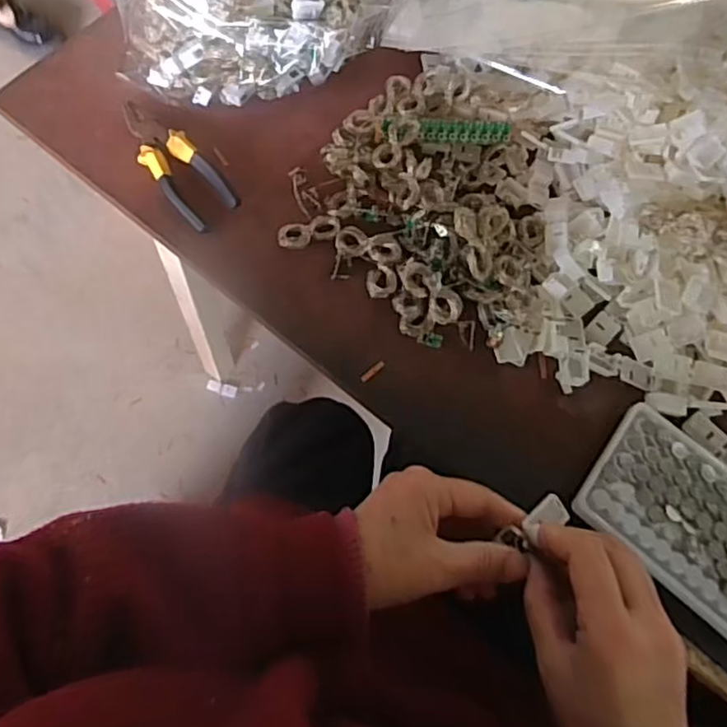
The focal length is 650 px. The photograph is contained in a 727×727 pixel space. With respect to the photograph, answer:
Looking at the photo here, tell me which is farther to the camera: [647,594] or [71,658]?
[647,594]

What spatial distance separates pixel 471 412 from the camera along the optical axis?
509mm

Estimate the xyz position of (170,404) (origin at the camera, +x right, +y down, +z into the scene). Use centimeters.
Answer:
(-35.4, 5.5, 121.0)

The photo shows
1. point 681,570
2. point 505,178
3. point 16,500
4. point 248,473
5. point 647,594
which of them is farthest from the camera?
point 16,500

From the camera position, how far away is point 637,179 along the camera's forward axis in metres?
0.51

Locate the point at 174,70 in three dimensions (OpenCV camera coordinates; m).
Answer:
(-0.168, -0.263, 0.521)

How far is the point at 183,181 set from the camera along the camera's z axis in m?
0.53

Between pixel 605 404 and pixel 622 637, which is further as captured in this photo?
pixel 605 404

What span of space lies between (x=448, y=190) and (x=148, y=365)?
847mm

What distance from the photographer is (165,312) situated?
122.5 cm

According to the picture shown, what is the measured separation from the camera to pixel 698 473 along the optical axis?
1.638ft

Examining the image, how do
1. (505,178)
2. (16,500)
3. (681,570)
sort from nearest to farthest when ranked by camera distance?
(681,570) < (505,178) < (16,500)

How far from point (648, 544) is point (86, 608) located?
1.159ft

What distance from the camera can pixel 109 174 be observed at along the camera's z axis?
1.744ft

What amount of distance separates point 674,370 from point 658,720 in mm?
254

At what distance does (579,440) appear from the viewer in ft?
1.67

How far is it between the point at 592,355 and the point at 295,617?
0.29 m

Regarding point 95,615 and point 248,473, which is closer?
point 95,615

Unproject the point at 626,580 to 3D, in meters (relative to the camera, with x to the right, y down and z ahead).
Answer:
(0.132, 0.100, 0.374)

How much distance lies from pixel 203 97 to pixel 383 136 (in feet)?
0.54

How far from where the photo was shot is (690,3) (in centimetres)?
54.1

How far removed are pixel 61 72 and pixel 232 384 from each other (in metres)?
0.73

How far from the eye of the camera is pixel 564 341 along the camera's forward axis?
0.52 m
